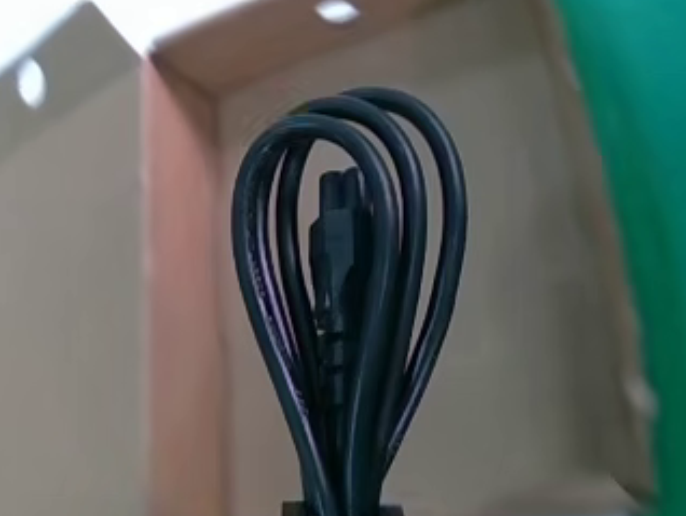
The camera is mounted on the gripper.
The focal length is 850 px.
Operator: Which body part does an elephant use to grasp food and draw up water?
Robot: An elephant uses its trunk.
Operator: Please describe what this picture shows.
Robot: The picture shows a looped black cable with a black connector in front of a brown cardboard interior, with something green along the right side.
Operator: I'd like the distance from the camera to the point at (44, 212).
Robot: 41.5 cm.
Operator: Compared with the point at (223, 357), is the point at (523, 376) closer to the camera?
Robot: Yes.
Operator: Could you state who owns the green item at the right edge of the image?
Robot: I cannot tell from the photograph who owns it.
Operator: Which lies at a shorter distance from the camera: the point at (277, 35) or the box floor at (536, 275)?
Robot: The box floor at (536, 275).
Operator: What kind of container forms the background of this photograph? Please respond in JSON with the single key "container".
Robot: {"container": "cardboard box"}
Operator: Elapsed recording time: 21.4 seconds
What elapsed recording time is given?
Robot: 21.4 seconds
